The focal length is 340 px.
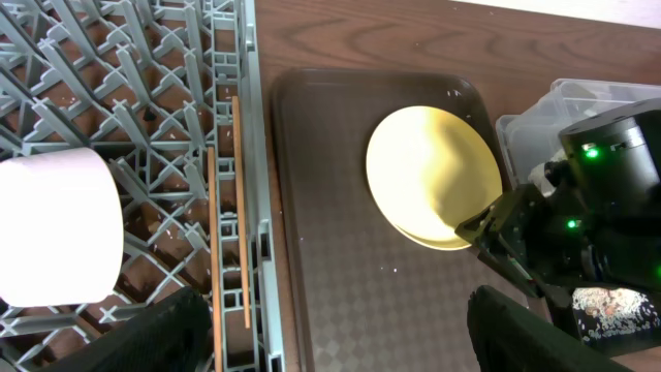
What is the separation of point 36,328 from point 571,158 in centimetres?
40.1

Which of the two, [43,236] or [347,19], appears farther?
[347,19]

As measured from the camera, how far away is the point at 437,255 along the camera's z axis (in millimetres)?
393

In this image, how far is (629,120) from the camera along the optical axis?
19.4 cm

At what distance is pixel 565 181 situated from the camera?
30.3 cm

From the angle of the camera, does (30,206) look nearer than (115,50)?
Yes

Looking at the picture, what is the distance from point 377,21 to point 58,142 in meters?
0.422

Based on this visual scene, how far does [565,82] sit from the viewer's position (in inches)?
16.04

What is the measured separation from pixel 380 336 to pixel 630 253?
224 mm

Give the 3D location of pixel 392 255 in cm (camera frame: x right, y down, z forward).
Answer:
(6.7, 7.8, 37.8)

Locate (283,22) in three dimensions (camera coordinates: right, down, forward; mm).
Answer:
(-66, -219, 446)

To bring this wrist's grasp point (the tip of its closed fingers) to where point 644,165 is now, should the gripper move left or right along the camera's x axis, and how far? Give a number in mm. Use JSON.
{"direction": "right", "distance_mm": 184}

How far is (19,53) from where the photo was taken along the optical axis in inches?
13.01

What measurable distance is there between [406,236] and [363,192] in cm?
7.0

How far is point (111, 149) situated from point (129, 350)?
32.3 centimetres

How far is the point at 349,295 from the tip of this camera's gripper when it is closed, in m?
0.269

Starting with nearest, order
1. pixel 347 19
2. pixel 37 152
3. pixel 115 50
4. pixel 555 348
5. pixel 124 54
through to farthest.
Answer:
pixel 555 348
pixel 124 54
pixel 37 152
pixel 115 50
pixel 347 19

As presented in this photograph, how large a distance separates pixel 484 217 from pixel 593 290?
21.7cm

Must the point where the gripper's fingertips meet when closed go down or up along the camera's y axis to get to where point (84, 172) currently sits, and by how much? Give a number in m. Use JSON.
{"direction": "up", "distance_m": 0.043}

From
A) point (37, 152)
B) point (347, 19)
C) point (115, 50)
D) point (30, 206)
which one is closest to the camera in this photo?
point (30, 206)

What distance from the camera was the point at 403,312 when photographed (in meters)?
0.361

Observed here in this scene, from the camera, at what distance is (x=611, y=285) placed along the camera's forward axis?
0.773ft

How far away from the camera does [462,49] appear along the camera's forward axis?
1.705ft

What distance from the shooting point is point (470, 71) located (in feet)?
1.670

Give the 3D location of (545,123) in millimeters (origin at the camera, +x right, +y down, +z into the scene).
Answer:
(265, -79, 415)

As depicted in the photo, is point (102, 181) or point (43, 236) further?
point (102, 181)

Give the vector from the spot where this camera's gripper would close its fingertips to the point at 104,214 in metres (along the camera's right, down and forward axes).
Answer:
(-0.148, -0.015, 0.121)
